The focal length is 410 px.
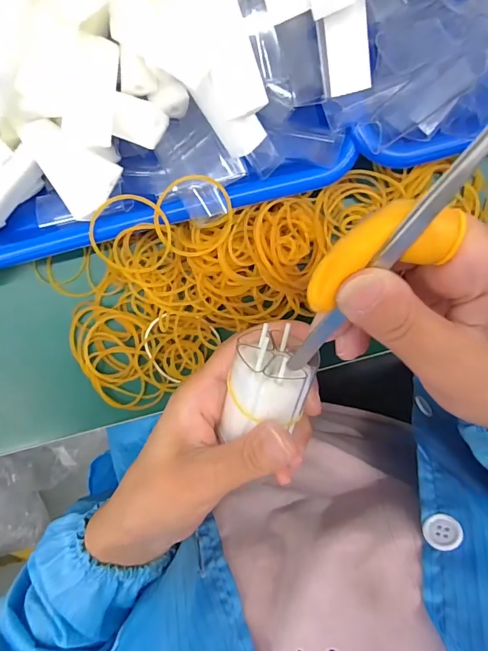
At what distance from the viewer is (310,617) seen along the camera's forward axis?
209 mm

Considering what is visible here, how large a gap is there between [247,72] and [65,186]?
10.7cm

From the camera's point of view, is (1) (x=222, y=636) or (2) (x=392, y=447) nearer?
(1) (x=222, y=636)

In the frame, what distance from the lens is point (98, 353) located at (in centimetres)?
26.7

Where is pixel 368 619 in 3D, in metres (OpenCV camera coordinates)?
(0.063, 0.149, 0.205)

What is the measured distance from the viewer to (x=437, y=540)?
8.89 inches

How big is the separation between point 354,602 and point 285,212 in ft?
0.701

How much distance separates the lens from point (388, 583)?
21.5 cm

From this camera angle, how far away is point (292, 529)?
256mm

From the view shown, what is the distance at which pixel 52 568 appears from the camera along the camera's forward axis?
0.240 m

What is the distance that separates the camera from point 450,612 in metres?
0.199

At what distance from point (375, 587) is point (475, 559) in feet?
0.176

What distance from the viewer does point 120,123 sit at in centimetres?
19.2

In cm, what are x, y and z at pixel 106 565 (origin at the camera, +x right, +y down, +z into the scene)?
(-7.9, 13.7, 23.2)

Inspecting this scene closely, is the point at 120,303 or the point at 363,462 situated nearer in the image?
the point at 120,303

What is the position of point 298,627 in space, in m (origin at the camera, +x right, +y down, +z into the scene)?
(0.027, 0.153, 0.205)

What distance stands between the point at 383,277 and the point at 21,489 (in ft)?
3.739

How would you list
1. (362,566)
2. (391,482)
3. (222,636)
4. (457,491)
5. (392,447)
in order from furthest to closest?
(392,447) → (391,482) → (457,491) → (362,566) → (222,636)

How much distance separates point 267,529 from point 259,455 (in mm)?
111

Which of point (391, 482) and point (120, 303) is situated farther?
point (391, 482)

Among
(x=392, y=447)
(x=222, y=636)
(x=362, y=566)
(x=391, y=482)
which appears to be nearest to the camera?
(x=222, y=636)

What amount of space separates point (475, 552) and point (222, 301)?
194 millimetres

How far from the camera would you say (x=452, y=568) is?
213 millimetres
